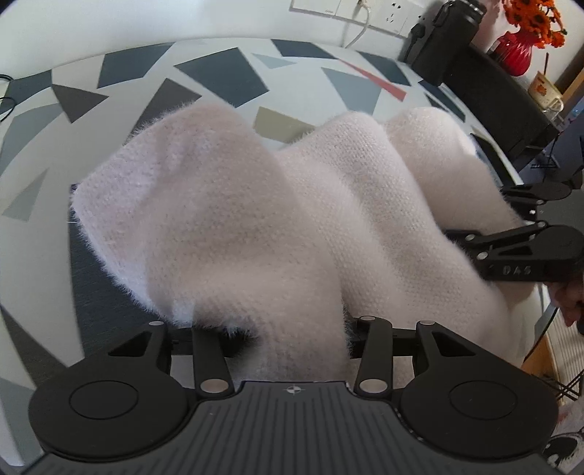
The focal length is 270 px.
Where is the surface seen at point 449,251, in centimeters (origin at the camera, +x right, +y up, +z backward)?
(10.1, -0.6, -15.5)

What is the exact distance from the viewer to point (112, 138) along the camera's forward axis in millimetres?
198

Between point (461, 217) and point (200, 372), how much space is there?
206 millimetres

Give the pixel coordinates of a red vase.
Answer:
[518, 55]

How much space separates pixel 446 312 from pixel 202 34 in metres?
0.471

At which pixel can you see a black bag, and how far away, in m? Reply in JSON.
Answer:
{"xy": [442, 37], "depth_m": 0.380}

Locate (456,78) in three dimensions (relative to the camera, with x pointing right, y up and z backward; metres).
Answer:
(0.406, 0.407, -0.495)

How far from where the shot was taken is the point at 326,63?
363 mm

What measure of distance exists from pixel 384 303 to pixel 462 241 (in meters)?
0.096

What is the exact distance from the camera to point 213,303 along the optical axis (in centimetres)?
9.0

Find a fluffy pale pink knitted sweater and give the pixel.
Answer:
[299,219]

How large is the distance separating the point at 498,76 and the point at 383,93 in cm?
35.9

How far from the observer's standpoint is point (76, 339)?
0.124 meters

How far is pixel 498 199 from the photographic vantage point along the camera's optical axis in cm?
17.8

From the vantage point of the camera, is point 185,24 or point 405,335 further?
point 185,24

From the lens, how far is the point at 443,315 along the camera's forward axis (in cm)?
14.0

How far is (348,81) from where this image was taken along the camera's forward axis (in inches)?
13.73

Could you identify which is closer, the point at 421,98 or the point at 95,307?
the point at 95,307

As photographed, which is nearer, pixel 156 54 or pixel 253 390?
pixel 253 390

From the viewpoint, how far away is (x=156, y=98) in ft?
0.768
